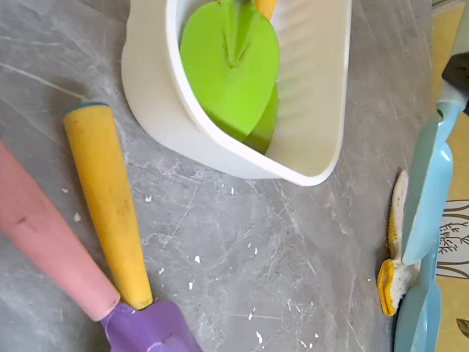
Would the yellow handle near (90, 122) be right of centre in a horizontally flipped copy of this image?
yes
If the picture stays fixed, which way must the frame move to put the yellow handle in the centre, right or left?
left
